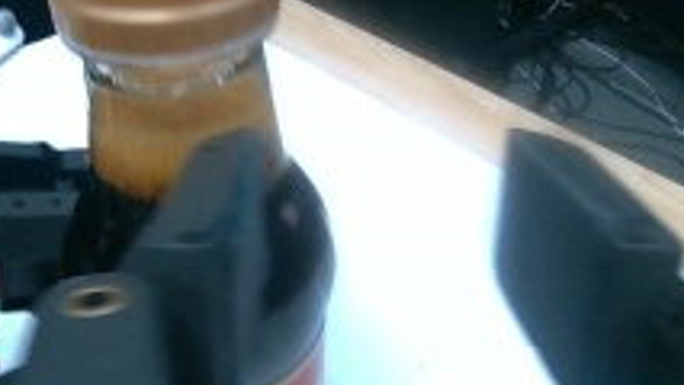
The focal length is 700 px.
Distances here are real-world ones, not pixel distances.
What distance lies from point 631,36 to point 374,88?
1644mm

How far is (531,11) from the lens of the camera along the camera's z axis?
1.856m

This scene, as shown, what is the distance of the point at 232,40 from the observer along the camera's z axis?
0.390 feet

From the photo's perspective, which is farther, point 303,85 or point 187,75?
point 303,85

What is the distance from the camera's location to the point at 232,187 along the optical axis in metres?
0.085

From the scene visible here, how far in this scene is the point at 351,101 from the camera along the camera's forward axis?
19.60 inches

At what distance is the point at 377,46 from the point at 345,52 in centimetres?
3.0

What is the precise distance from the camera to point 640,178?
18.95 inches

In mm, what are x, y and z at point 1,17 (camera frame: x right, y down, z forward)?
(-79, -41, 158)

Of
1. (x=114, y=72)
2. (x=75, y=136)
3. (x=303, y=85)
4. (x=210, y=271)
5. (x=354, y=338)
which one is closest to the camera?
(x=210, y=271)

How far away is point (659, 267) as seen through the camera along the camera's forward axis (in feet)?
0.252

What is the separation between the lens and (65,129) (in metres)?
0.452

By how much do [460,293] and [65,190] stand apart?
0.226 m

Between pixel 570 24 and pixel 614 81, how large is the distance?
0.685 feet

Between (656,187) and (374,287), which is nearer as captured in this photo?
(374,287)

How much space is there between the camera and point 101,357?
61mm

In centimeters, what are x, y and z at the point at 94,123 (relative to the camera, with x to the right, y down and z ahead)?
(-4.7, -1.3, 13.0)

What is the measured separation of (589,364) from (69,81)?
1.575ft

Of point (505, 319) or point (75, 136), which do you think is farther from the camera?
point (75, 136)

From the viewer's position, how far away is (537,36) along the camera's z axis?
1.853m

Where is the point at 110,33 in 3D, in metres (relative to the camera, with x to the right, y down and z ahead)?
(-0.038, -0.026, 0.112)

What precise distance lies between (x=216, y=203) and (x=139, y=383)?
0.090 ft

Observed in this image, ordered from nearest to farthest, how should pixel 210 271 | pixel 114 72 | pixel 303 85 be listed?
pixel 210 271 → pixel 114 72 → pixel 303 85
